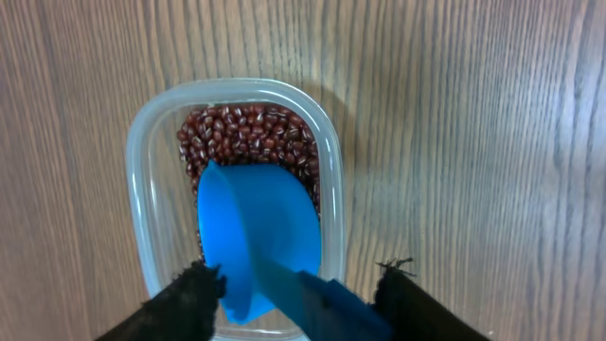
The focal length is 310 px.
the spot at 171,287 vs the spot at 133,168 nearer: The spot at 171,287
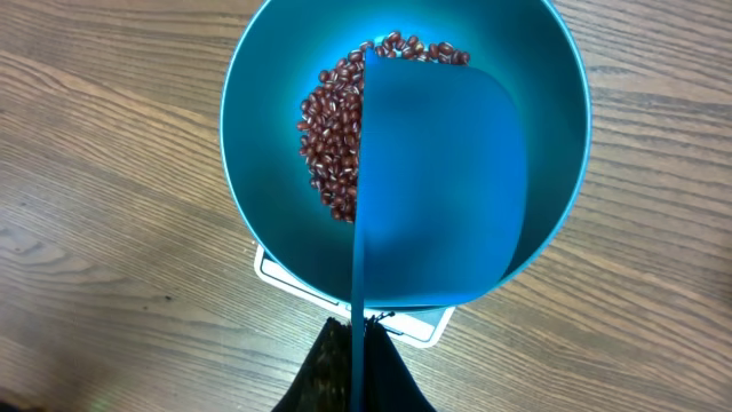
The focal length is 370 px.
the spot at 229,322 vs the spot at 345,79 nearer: The spot at 345,79
